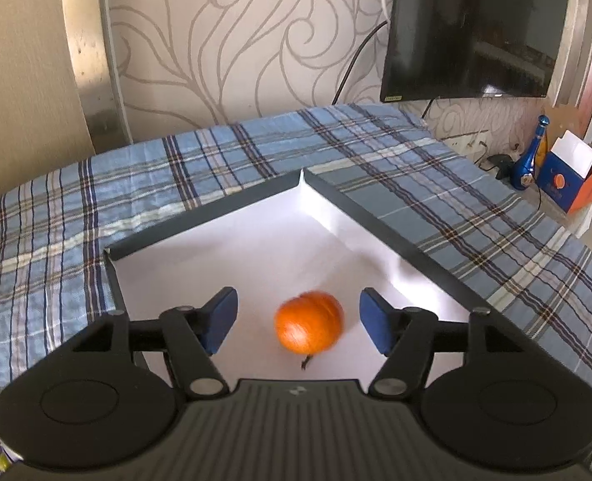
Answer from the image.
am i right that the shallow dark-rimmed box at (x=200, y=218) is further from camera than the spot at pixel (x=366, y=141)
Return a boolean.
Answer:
False
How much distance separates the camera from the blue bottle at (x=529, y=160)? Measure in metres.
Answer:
Around 0.90 metres.
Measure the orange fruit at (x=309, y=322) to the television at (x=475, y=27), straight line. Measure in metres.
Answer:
Around 0.73 metres.
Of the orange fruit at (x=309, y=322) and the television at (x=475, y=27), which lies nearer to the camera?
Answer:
The nearer one is the orange fruit.
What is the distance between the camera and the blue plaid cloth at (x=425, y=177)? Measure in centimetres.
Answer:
About 33 centimetres from the camera.
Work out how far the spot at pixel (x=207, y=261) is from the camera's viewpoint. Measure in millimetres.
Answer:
It's about 227 millimetres away.
